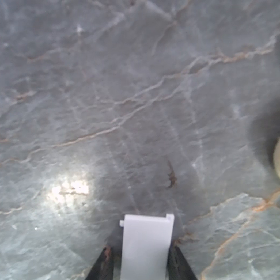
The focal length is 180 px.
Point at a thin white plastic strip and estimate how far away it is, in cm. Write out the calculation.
Position in the image: (145, 258)
Edges: (121, 266), (166, 268)
Span in pixels = sqrt((166 - 121)^2 + (268 - 266)^2) = 45 px
Actual span ≈ 2.4 cm
Depth = focal length * actual span / span in pixels = 180 * 2.4 / 45 = 9.6 cm
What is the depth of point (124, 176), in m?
0.084
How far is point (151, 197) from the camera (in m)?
0.088
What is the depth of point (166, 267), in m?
0.096
